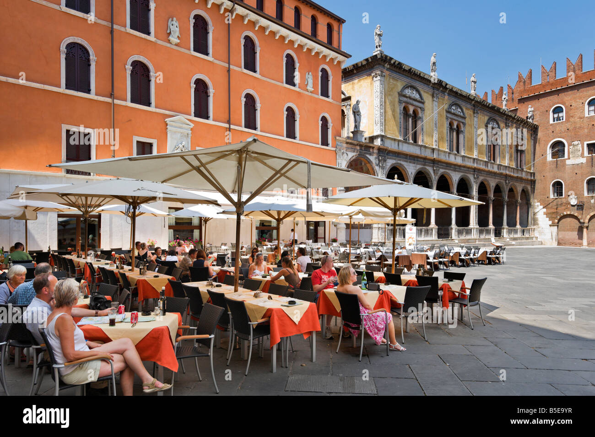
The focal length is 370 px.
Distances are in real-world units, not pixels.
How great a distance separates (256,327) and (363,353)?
1.68 m

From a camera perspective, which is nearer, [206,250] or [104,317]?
[104,317]

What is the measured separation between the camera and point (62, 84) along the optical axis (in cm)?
1391

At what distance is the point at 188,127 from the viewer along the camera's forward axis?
56.5 feet

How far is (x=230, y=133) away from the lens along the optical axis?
1856 centimetres

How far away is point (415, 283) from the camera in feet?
23.2

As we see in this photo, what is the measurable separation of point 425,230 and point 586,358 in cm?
2301

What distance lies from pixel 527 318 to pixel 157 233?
46.9 feet

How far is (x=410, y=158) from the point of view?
26.9 m

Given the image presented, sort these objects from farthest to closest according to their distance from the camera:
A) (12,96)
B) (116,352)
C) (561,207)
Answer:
(561,207), (12,96), (116,352)

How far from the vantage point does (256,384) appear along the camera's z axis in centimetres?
424

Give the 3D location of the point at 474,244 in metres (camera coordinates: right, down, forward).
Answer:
(14.66, 2.12, 30.59)

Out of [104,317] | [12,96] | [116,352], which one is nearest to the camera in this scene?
[116,352]

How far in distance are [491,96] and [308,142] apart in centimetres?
3264

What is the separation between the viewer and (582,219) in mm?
36062

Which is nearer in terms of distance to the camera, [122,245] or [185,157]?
[185,157]

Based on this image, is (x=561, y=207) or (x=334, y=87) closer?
(x=334, y=87)

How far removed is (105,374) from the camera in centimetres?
335

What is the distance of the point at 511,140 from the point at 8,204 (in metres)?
42.2

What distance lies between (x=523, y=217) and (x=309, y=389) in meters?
44.4

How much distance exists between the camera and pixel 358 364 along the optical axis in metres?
4.88

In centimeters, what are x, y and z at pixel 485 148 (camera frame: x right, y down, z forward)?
(1785, -664, 3500)

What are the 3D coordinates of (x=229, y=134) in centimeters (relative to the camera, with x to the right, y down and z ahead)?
(-338, -422, 1850)
